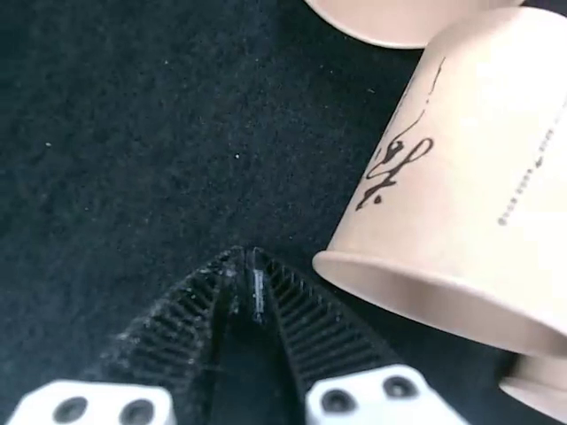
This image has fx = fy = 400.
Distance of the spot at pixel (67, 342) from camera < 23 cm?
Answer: yes
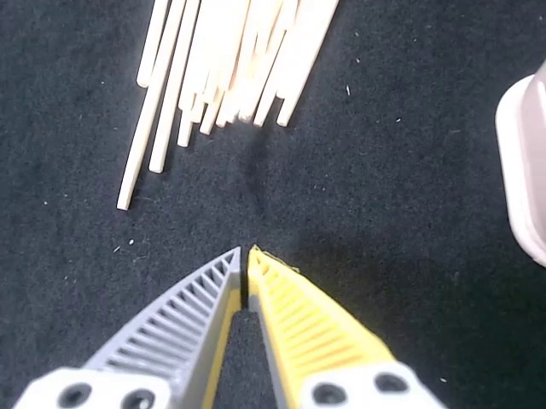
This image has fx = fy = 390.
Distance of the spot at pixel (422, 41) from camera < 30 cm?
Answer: yes
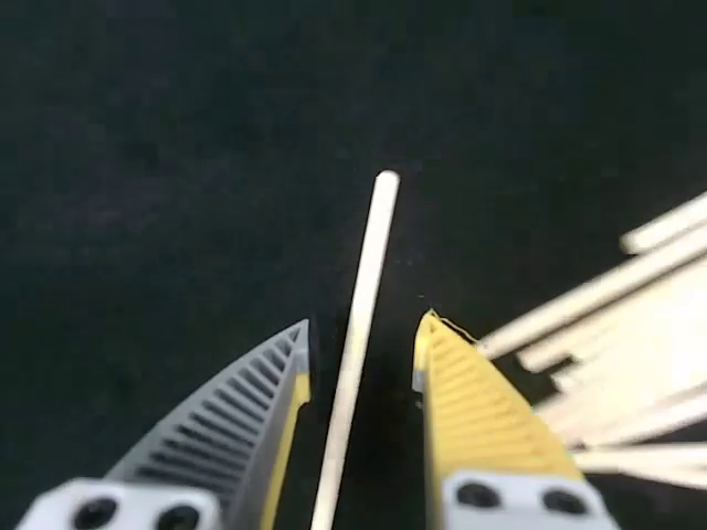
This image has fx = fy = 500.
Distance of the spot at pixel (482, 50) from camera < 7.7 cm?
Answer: no
